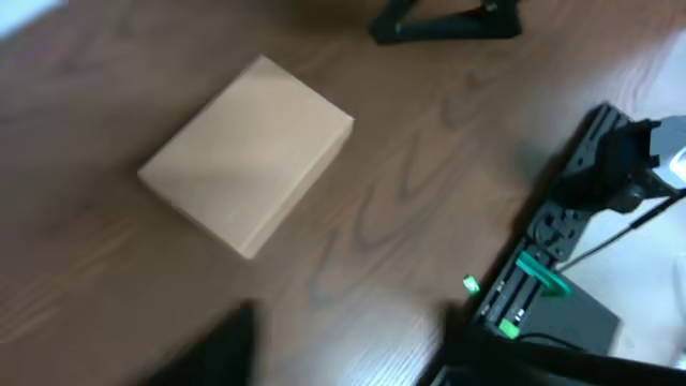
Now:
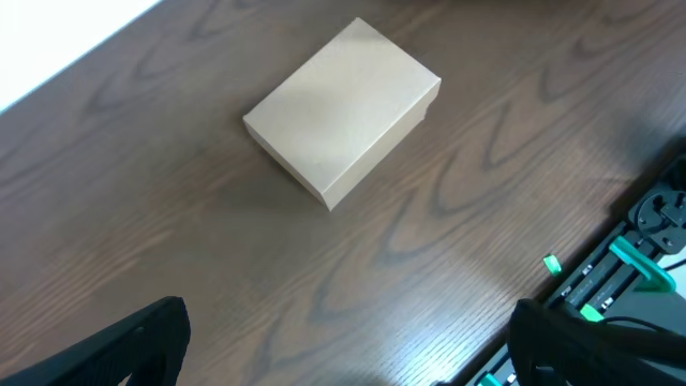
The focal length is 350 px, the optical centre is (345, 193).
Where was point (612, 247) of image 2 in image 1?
[518, 262]
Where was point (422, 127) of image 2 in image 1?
[339, 161]
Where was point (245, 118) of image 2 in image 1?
[141, 173]
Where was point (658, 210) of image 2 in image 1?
[549, 224]
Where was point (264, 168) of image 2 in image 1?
[170, 221]
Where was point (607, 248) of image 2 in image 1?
[514, 263]
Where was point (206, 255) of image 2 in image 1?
[106, 332]
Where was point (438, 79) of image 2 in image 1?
[351, 119]
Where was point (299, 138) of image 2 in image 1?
[208, 192]
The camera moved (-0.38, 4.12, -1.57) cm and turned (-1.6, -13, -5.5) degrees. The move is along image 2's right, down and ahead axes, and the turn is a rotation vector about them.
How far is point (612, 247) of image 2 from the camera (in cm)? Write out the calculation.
Same point in image 1: (518, 262)
Lens distortion: small
Without the rotation = (518, 262) rotated by (1.6, 13, 5.5) degrees = (621, 285)
Disparity in y = 285 − 247 = 38 px
Pixels from centre = 285 − 193 = 92 px
Depth = (focal length × move down − pixels from centre × move ahead) / disparity = (350 × 4.12 − 92 × (-1.57)) / 38 = (1442 − (-144.44)) / 38 = 1586.44 / 38 = 41.7 cm
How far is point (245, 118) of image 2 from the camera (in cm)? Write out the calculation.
Same point in image 1: (141, 173)
Lens distortion: small
Without the rotation = (141, 173) rotated by (1.6, 13, 5.5) degrees = (239, 151)
Disparity in y = 151 − 118 = 33 px
Pixels from centre = 151 − 193 = -42 px
Depth = (focal length × move down − pixels from centre × move ahead) / disparity = (350 × 4.12 − (-42) × (-1.57)) / 33 = (1442 − 65.94) / 33 = 1376.06 / 33 = 41.7 cm
